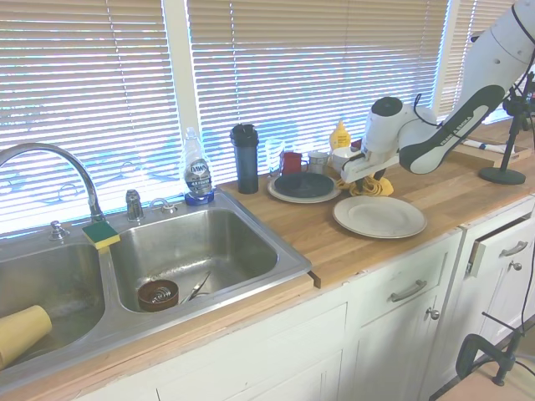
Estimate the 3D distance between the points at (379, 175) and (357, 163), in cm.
14.4
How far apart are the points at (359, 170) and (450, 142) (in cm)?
27.0
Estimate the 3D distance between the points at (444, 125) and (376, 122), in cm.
15.1
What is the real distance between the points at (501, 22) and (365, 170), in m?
0.457
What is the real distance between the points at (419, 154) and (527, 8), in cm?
31.0
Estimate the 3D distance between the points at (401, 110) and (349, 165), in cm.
21.0
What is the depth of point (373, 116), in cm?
80.5
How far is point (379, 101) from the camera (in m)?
0.810
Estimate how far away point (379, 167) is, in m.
0.979
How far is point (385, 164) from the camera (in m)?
0.979
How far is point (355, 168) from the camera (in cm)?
93.2
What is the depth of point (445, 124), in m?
0.705
